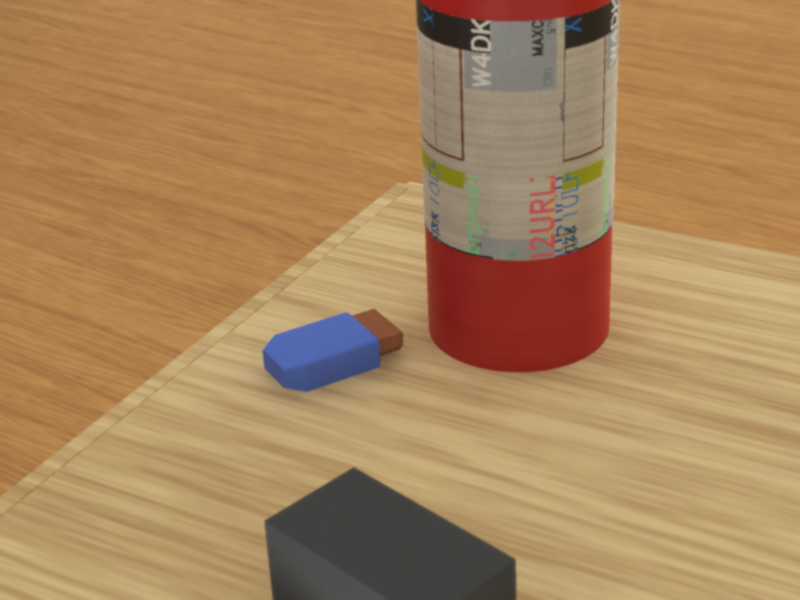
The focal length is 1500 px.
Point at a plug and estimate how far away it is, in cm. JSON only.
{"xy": [330, 349], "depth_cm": 46.9}
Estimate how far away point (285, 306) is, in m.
0.517
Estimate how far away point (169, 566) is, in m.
0.396
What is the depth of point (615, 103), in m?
0.453
